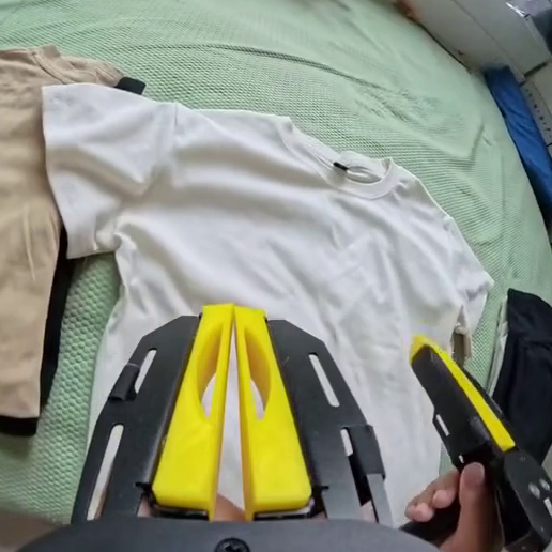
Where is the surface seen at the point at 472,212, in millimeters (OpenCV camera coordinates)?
(492, -173, 672)

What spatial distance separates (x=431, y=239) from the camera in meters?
0.549

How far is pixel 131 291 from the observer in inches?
12.45

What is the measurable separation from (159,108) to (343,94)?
42.2 cm

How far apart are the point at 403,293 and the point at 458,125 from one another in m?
0.740

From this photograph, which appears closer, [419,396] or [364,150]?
[419,396]

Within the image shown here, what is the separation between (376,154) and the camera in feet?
1.824

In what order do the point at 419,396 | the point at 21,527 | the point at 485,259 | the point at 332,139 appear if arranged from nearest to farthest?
the point at 21,527 → the point at 419,396 → the point at 332,139 → the point at 485,259

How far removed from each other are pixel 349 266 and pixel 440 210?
0.304 meters

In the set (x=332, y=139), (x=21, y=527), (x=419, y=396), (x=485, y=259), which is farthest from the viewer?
(x=485, y=259)

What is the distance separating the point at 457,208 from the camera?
641 millimetres

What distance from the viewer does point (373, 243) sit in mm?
479

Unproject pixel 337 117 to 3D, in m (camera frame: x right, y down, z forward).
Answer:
(0.124, -0.311, 0.550)

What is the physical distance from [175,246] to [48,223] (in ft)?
0.485

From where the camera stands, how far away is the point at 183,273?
34.7cm

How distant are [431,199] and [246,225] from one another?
40.9 cm

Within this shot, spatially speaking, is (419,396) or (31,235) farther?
(419,396)

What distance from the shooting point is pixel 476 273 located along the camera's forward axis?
1.917 feet

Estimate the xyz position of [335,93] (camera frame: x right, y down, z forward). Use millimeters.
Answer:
(131, -385, 578)

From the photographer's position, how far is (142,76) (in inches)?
15.51

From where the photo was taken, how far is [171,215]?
0.361 metres

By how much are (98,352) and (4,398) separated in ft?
0.387

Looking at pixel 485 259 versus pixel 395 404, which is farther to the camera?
pixel 485 259
